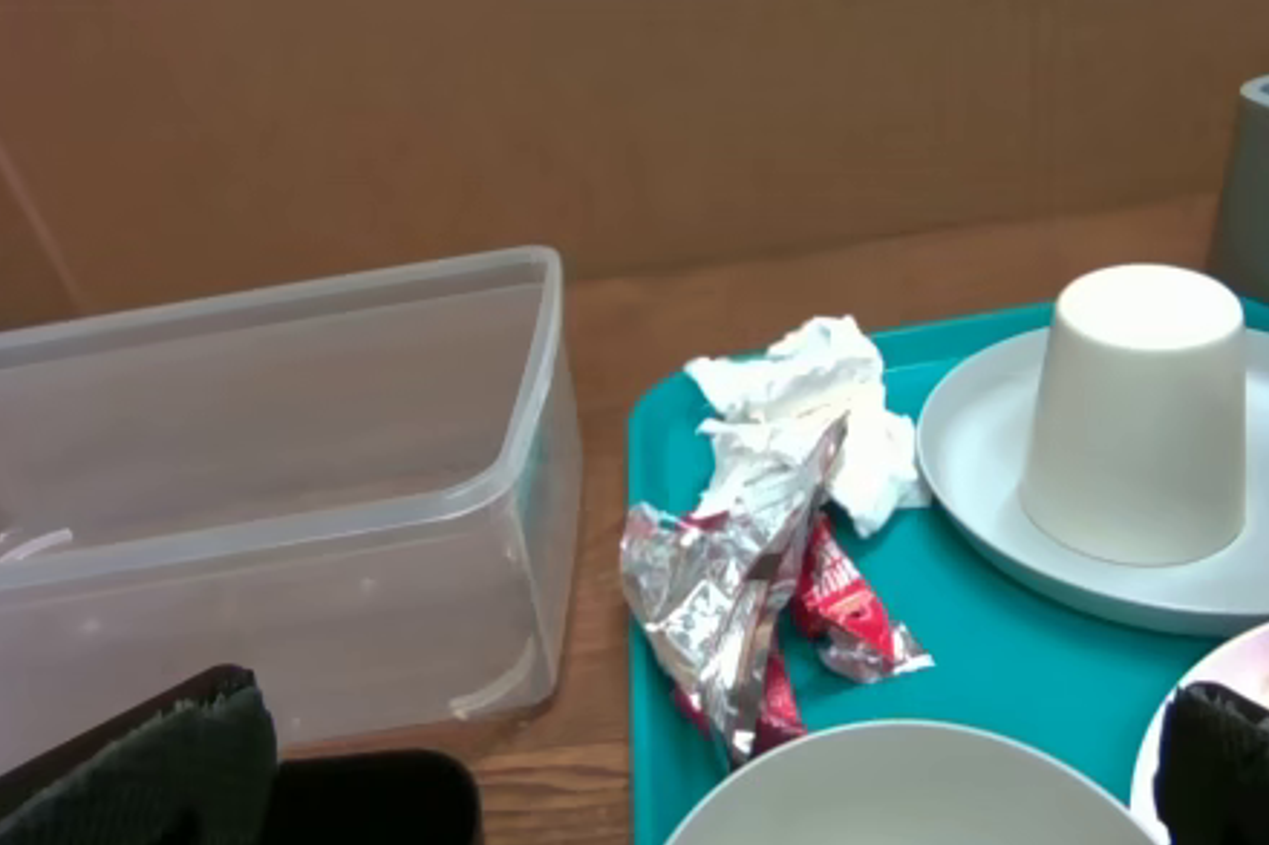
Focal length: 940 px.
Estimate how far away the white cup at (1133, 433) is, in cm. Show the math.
True span ≈ 10.2 cm
Opposite edges: (1133, 266), (1133, 563)
Span in the image = 563 - 266 = 297 px
Distance = focal length · true span / span in the image = 940 · 10.2 / 297 = 32.3 cm
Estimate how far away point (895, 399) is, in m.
0.431
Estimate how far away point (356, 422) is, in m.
0.429
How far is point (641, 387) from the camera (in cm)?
49.0
